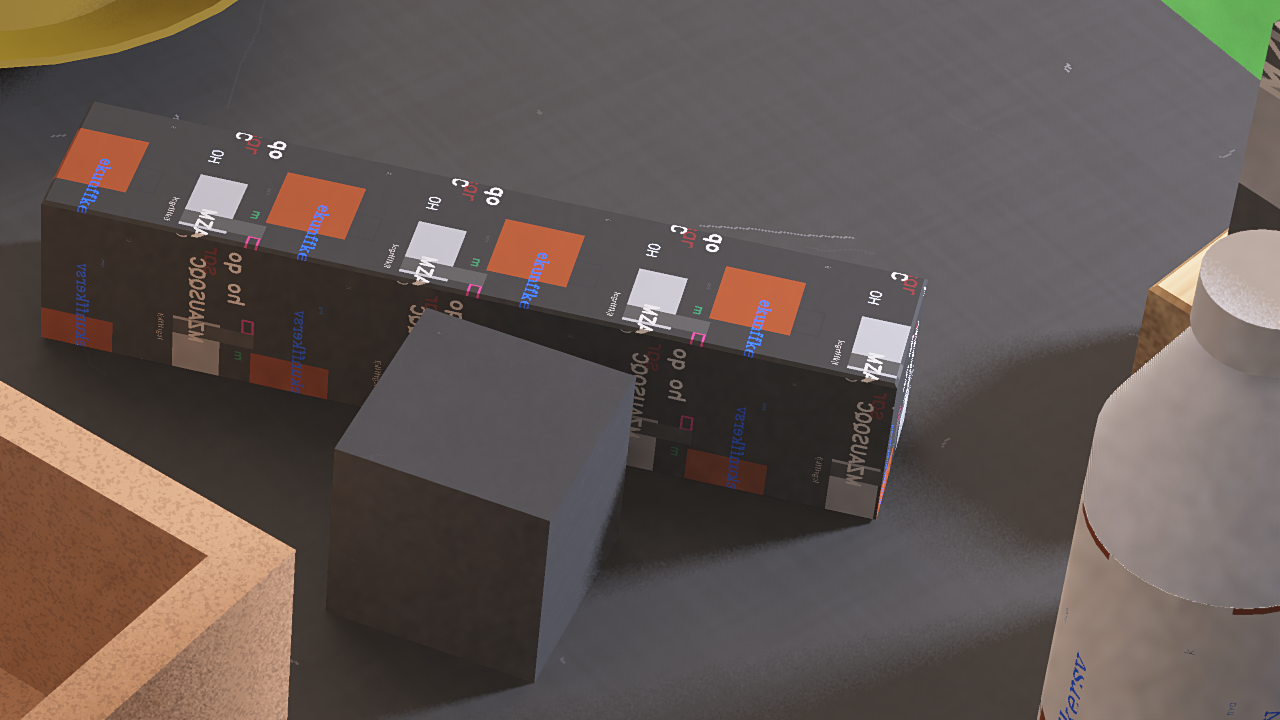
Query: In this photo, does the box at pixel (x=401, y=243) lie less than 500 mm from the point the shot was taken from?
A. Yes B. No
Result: B
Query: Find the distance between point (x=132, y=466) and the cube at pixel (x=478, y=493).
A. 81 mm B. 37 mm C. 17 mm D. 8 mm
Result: A
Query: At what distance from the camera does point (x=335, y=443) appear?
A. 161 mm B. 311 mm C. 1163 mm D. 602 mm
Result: C
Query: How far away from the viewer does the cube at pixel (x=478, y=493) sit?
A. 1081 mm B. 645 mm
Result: A
